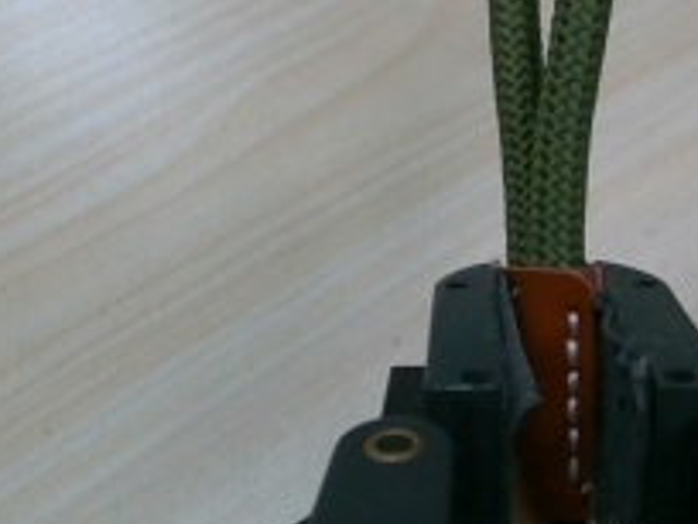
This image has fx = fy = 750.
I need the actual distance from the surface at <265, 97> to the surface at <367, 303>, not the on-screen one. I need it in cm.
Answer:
6.8 centimeters
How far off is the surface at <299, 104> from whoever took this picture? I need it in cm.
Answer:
20.2 centimeters
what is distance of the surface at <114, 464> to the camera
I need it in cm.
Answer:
16.1 centimeters
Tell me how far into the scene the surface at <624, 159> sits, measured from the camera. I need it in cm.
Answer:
17.8 centimeters
